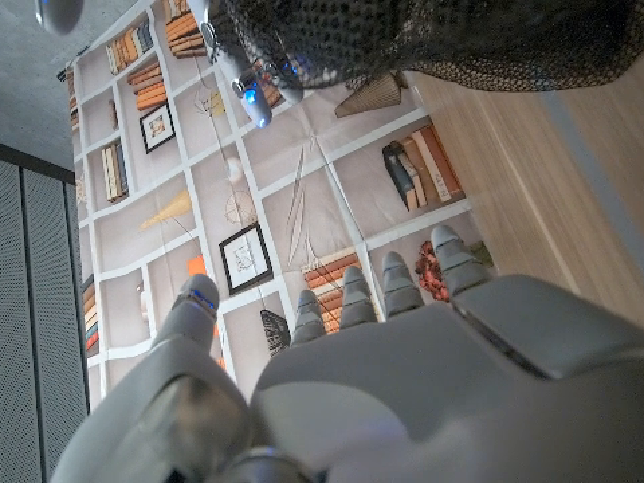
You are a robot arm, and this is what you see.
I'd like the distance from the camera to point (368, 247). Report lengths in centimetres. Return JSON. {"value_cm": 52}
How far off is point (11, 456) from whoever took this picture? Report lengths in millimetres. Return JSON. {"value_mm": 877}
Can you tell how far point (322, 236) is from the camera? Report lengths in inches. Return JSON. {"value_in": 21}
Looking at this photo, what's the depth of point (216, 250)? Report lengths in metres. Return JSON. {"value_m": 0.59}
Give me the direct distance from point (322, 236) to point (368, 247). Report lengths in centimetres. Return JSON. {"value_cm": 8}
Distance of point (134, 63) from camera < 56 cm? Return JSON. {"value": false}
